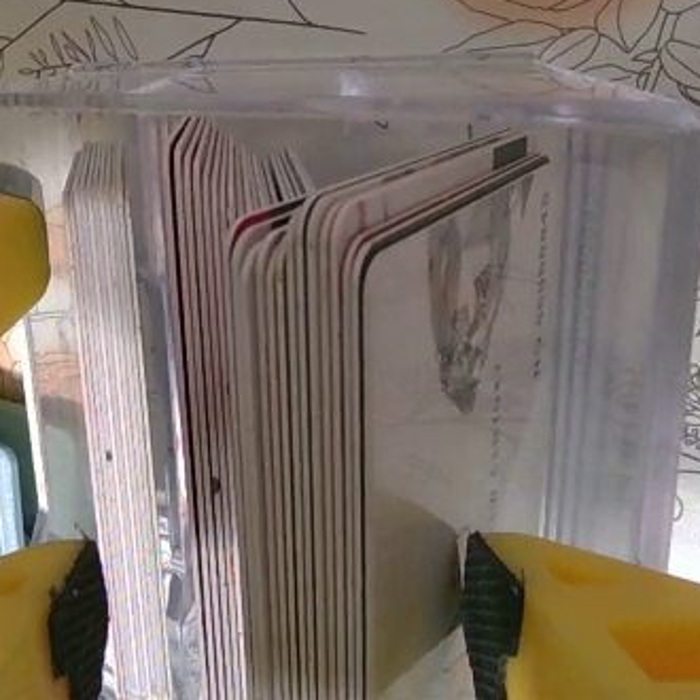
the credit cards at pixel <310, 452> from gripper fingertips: 1.6 centimetres
